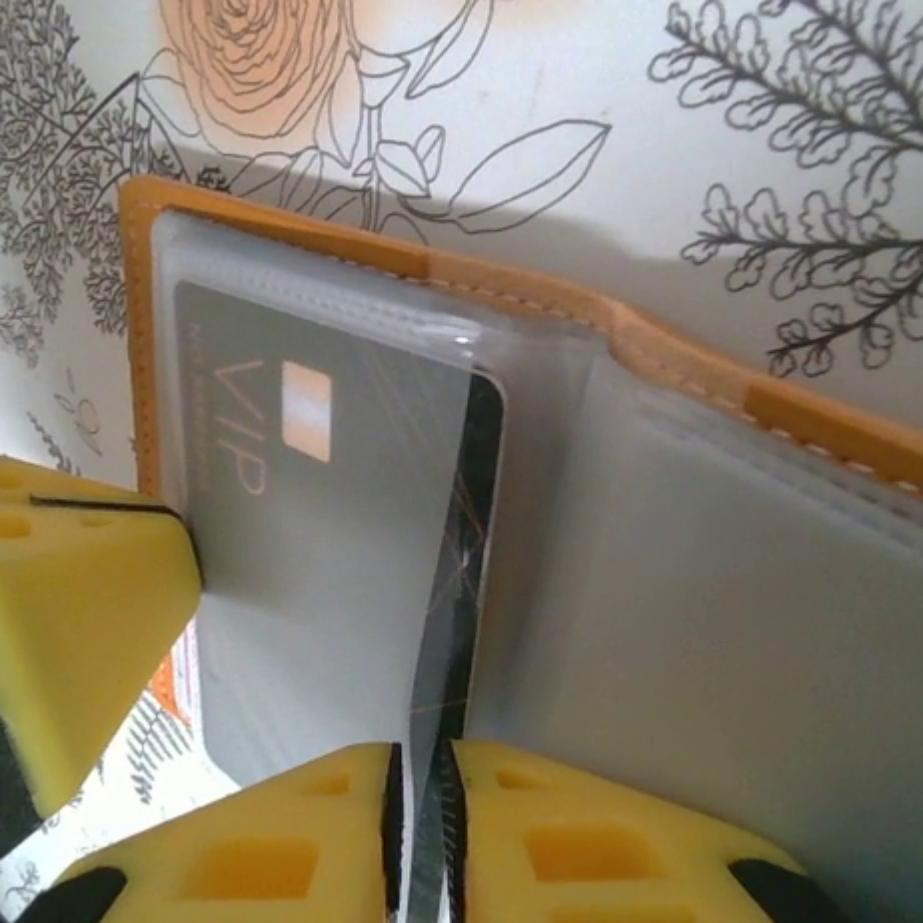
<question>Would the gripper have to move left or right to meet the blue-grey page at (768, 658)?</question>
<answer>Right.</answer>
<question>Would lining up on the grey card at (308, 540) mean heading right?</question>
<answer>No.</answer>
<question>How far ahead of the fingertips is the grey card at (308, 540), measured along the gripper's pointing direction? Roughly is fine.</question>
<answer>22 millimeters.</answer>
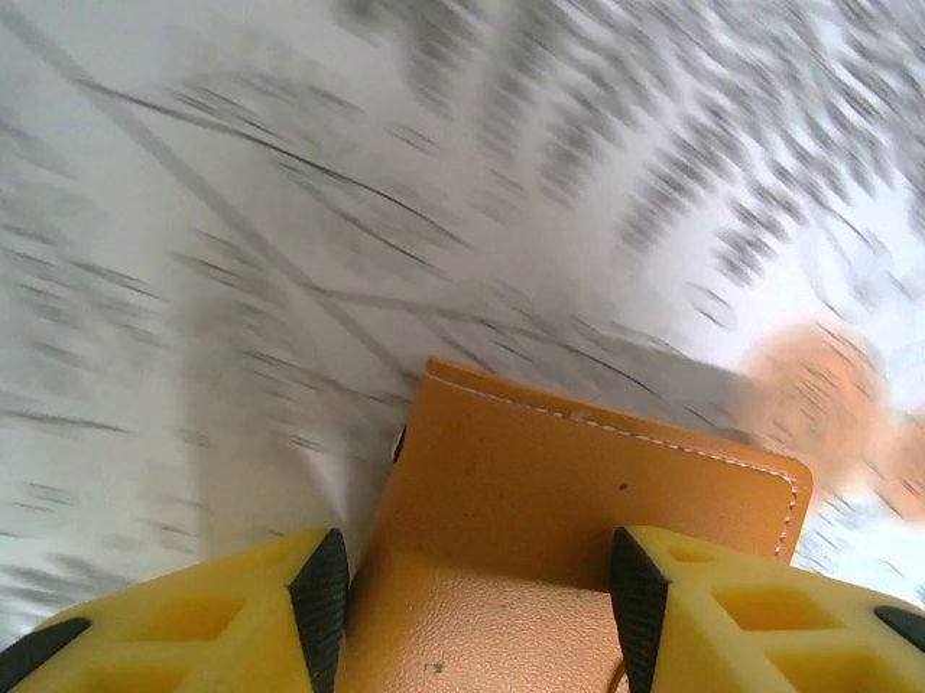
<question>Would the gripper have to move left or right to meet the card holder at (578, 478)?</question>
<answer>Right.</answer>
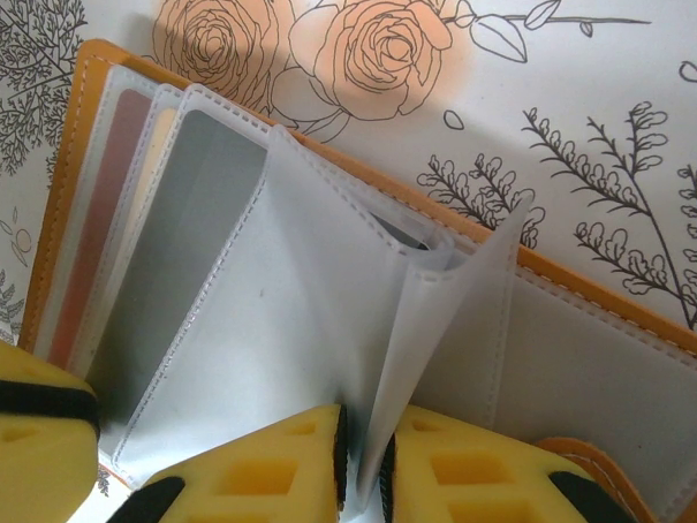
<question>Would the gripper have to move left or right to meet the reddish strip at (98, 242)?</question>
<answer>Left.</answer>
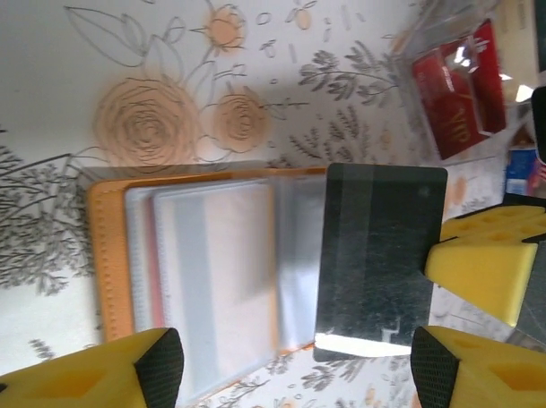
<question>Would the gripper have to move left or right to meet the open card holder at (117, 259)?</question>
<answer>Left.</answer>
